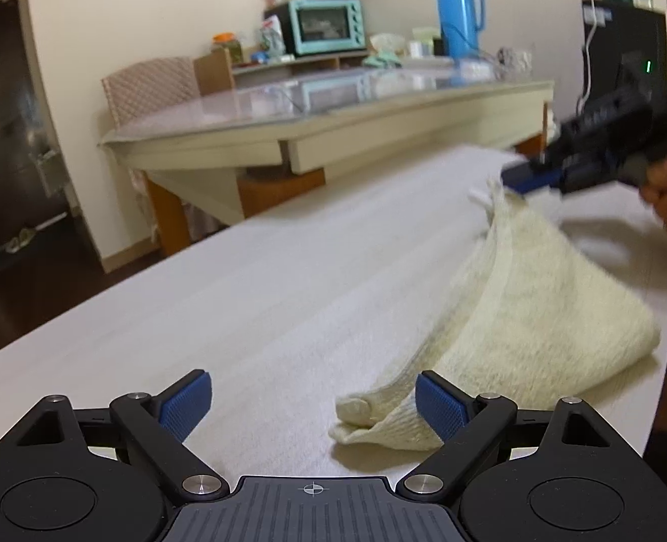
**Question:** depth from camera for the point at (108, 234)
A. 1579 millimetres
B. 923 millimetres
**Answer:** A. 1579 millimetres

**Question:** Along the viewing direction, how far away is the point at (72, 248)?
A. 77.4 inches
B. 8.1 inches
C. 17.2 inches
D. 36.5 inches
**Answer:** A. 77.4 inches

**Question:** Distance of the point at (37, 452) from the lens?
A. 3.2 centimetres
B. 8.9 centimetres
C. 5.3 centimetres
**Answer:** C. 5.3 centimetres

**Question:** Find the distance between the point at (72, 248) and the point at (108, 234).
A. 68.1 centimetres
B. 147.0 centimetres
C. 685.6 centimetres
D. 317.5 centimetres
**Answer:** A. 68.1 centimetres

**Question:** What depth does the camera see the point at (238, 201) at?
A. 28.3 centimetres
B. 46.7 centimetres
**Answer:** B. 46.7 centimetres

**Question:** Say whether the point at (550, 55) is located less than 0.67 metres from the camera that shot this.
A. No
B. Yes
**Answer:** A. No

